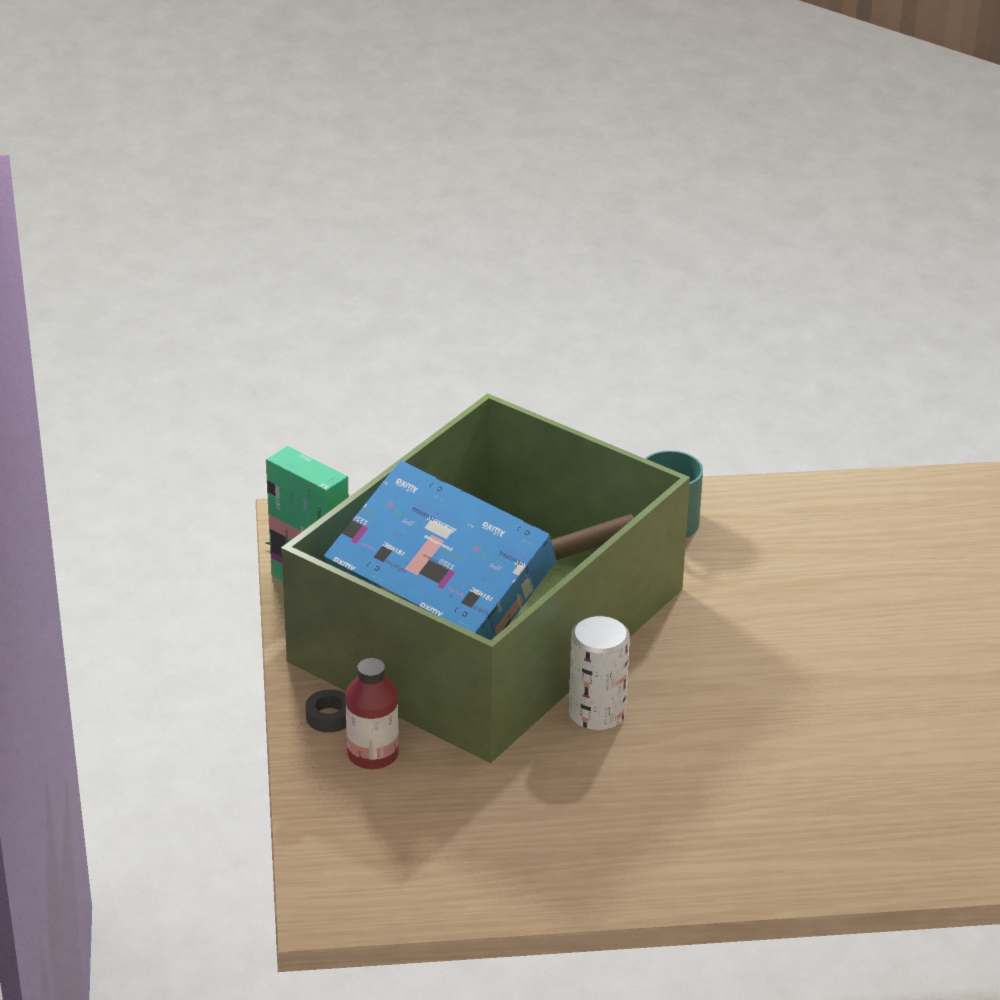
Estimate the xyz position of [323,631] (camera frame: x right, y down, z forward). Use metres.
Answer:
(-0.205, 0.152, 3.060)

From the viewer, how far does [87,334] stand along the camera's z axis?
16.537 feet

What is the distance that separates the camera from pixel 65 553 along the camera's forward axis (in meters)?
4.483

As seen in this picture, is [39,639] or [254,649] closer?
[39,639]

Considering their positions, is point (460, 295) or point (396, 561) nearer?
point (396, 561)

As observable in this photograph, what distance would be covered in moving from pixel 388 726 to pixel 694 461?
0.613 meters

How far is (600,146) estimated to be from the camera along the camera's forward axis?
5669mm

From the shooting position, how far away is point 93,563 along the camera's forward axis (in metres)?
4.461

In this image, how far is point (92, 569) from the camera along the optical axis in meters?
4.448

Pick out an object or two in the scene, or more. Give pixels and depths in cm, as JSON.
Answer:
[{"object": "can", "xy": [598, 673], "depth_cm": 298.3}, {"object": "bottle", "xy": [372, 717], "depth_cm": 293.5}]

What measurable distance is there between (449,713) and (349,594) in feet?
0.578

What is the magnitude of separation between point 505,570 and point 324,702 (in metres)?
0.268

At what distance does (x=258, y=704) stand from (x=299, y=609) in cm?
113.0

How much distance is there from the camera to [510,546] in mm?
3011

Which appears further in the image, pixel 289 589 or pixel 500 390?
pixel 500 390

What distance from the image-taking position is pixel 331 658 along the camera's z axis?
3076 millimetres

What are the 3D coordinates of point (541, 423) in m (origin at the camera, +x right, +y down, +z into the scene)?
(0.051, -0.094, 3.251)

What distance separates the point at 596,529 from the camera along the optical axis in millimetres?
3143
